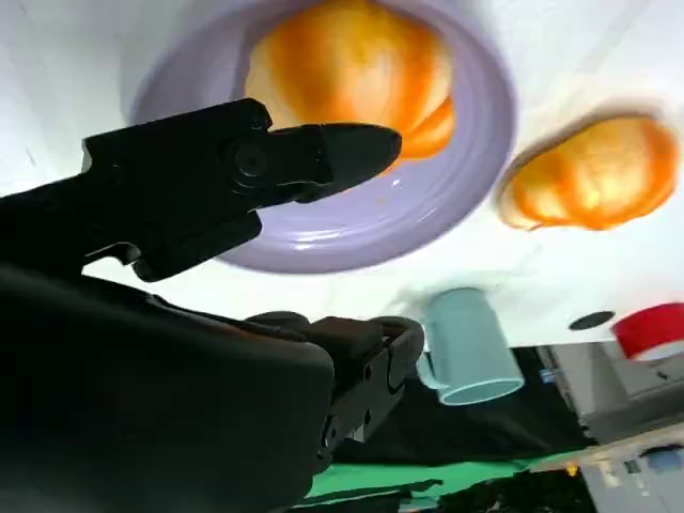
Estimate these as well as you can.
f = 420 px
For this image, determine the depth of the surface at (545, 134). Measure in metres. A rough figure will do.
0.25 metres or so.
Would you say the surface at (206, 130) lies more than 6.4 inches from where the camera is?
no
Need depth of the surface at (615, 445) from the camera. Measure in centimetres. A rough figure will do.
Approximately 158 centimetres.
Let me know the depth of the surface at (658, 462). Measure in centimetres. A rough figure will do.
Around 179 centimetres.
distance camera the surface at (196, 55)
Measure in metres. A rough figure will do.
0.17 metres, roughly.
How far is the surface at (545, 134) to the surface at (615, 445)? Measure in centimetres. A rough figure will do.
That's roughly 180 centimetres.
